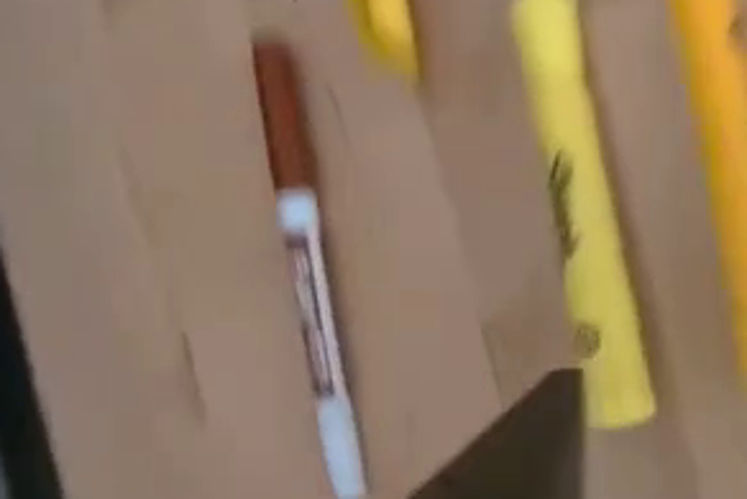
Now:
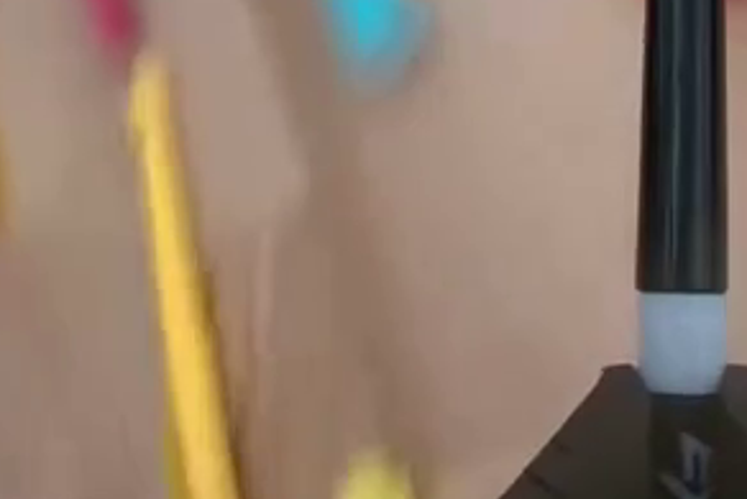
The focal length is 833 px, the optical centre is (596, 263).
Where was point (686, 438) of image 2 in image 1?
moved
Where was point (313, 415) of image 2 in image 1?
out of view
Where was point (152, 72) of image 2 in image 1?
out of view
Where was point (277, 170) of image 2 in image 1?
out of view
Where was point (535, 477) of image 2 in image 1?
on the gripper
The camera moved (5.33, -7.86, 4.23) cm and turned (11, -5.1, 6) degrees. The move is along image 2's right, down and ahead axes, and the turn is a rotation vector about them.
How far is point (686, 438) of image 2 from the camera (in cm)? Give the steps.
Match in image 1: it moved, so can't triangulate
Estimated depth: about 9.7 cm
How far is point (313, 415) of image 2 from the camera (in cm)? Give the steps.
Match in image 1: out of view, so can't triangulate
Estimated depth: about 20.9 cm
